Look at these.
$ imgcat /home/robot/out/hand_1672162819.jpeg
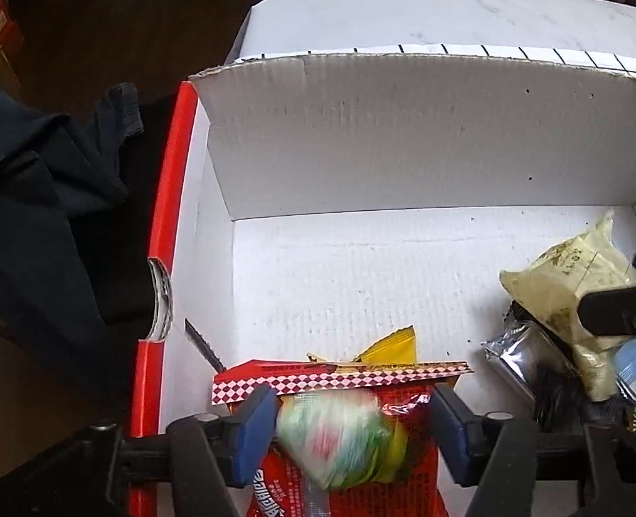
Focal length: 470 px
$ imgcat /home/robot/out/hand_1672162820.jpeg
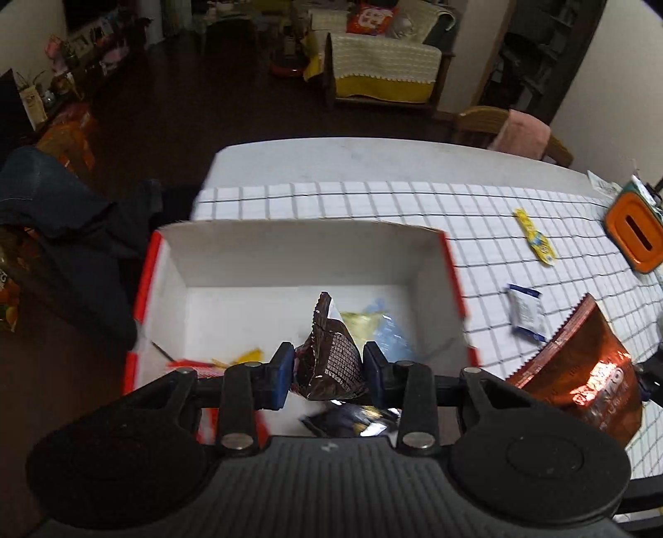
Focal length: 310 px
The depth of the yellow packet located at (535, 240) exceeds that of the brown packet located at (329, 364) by 29.8 cm.
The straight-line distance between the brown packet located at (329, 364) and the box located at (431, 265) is 20.8 cm.
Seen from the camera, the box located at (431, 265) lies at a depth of 30.4 cm.
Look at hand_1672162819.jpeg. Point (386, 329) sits 23.7 cm from the camera.
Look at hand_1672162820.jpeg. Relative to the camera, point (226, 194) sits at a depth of 41.7 cm.
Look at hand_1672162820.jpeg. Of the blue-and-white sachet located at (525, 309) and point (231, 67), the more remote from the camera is point (231, 67).
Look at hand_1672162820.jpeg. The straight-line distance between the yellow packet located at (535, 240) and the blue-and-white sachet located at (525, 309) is 15.5 cm.
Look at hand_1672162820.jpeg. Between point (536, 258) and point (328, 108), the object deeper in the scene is point (328, 108).
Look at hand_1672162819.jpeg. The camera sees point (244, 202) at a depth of 25.9 cm.
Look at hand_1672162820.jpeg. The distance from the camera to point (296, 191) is 43.2 cm.
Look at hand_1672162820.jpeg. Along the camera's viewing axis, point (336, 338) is 14.2 cm out.
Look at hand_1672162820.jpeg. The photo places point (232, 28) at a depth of 257.8 cm.
